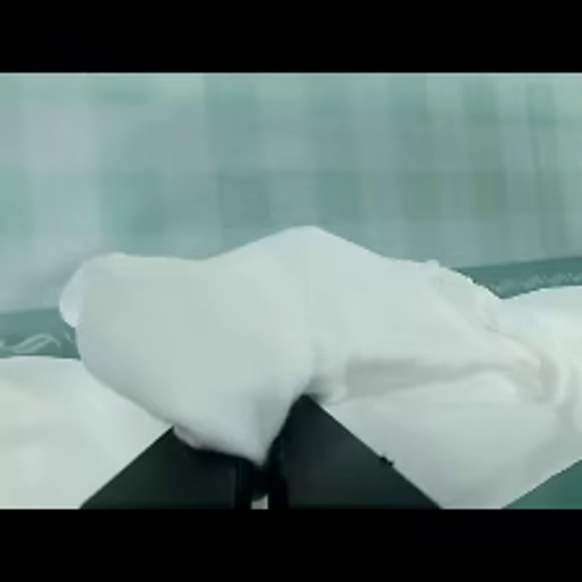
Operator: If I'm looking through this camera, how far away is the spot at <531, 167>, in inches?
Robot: 21.9
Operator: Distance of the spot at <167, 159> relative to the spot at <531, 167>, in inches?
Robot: 13.3
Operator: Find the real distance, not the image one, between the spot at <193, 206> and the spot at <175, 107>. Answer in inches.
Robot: 2.6
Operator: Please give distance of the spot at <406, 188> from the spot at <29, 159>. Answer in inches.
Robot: 10.9
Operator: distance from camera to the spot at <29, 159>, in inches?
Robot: 14.2
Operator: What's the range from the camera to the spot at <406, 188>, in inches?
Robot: 19.2
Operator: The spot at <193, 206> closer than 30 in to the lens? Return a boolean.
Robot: True
